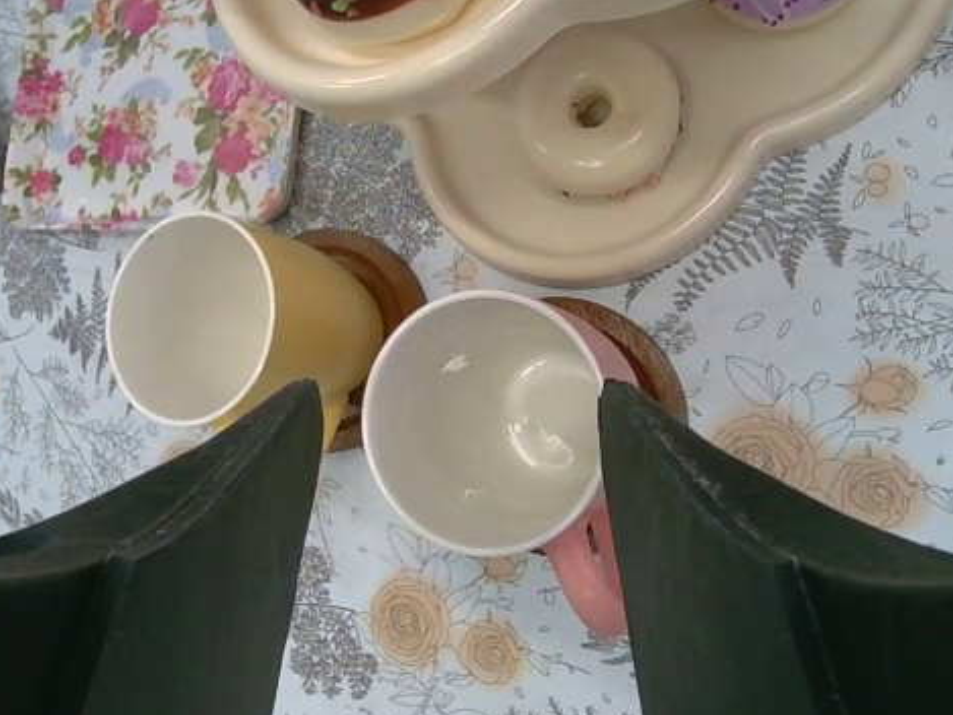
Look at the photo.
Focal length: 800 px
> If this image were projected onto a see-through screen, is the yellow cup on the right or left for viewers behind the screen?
right
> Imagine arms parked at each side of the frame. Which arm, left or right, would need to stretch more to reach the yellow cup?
right
